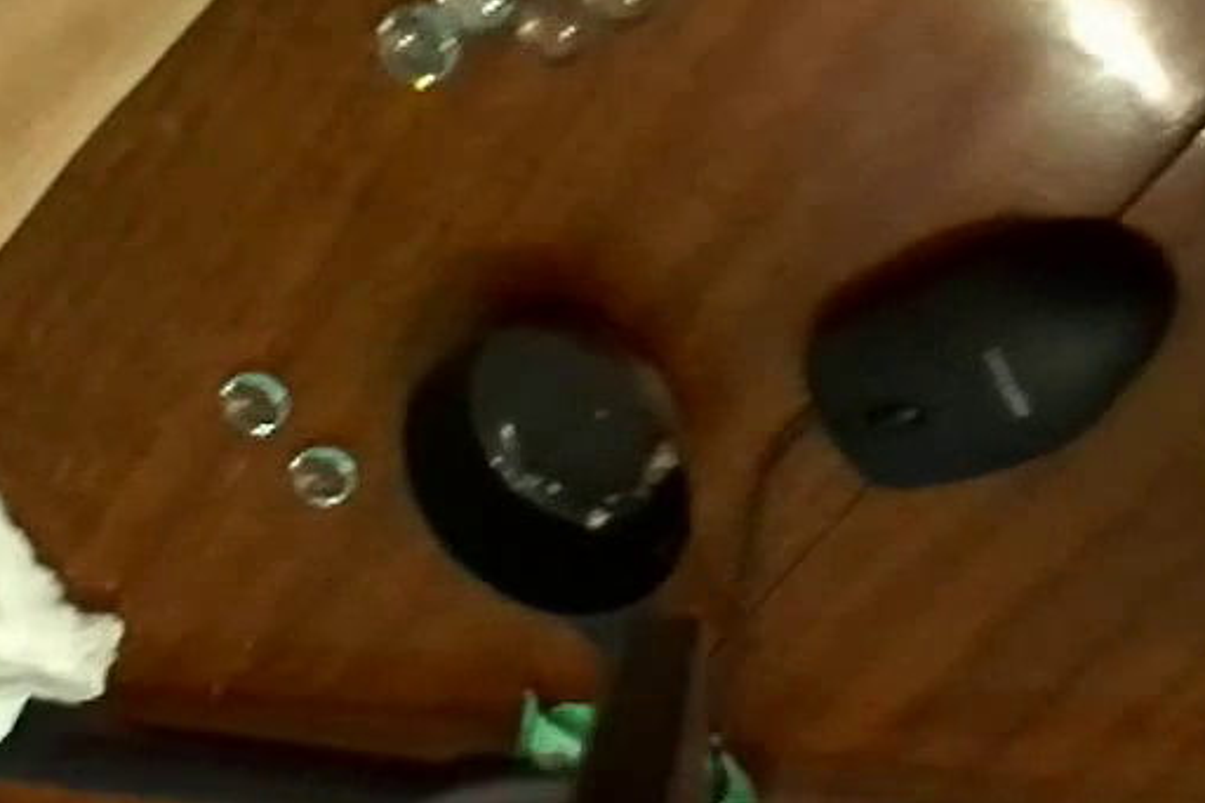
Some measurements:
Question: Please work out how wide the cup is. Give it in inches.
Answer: 3.0 inches

